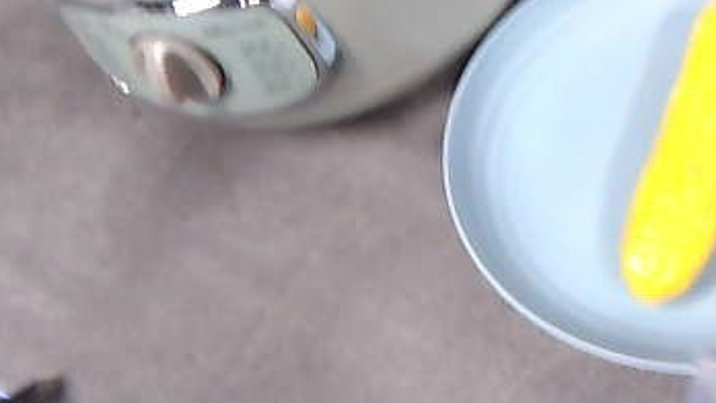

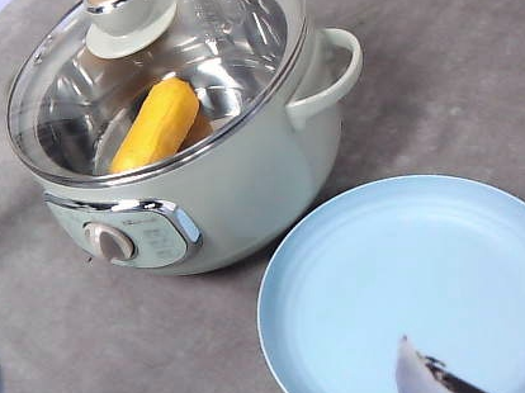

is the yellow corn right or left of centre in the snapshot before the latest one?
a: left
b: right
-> b
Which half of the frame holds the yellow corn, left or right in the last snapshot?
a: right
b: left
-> b
